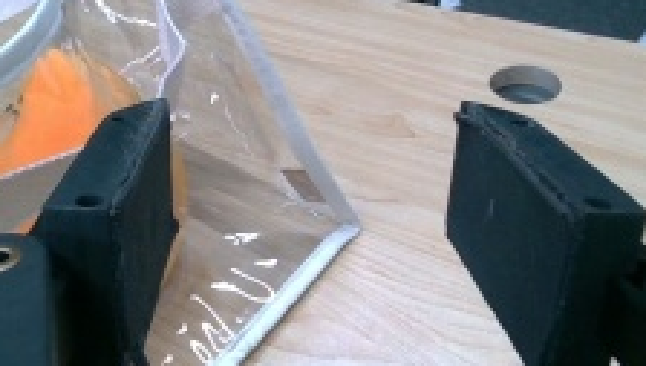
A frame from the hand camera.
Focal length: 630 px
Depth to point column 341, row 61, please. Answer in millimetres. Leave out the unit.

520

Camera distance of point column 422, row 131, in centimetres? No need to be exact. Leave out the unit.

44

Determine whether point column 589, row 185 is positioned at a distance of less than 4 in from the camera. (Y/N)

Y.

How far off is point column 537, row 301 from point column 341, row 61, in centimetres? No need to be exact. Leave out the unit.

45

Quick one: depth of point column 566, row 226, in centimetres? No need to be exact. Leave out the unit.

8

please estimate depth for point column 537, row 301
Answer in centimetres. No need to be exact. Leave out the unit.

8

